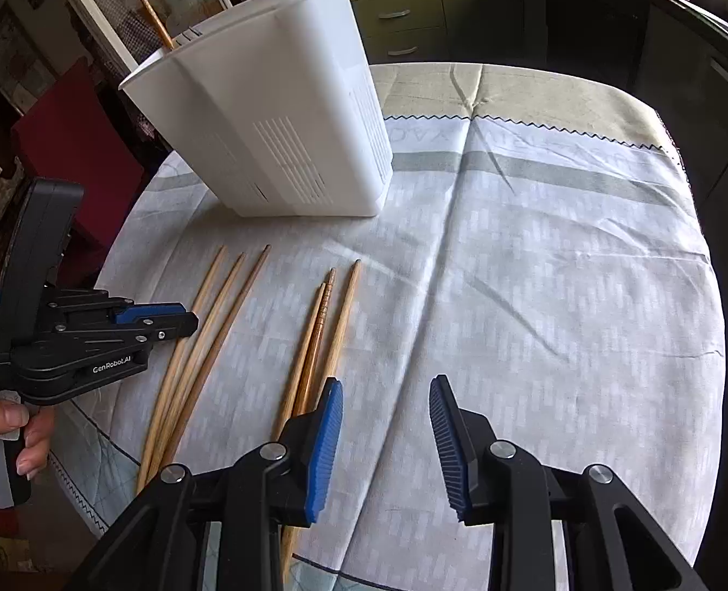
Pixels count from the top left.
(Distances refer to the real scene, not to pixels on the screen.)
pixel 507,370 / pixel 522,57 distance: 1866 millimetres
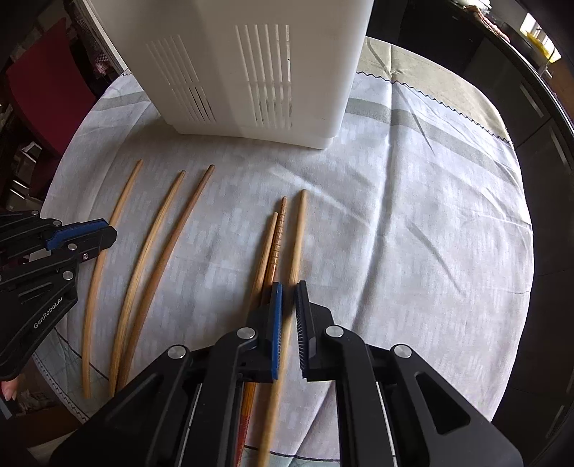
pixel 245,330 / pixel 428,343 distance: 126 millimetres
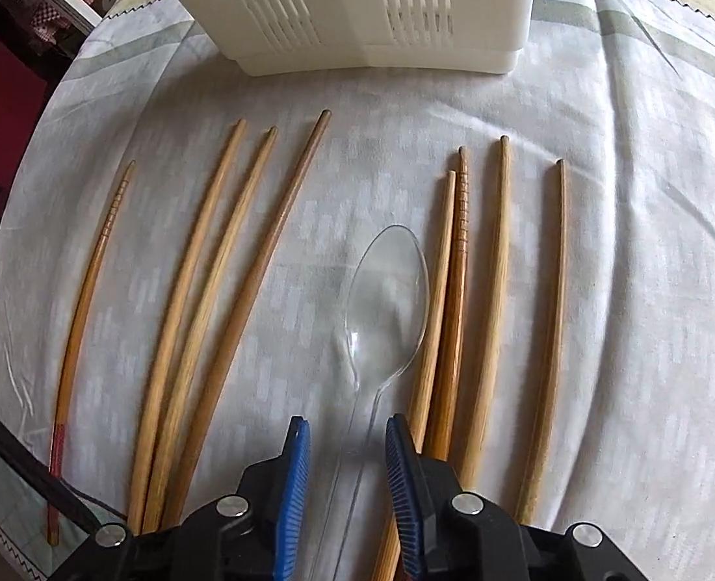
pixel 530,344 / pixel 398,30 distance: 127 millimetres
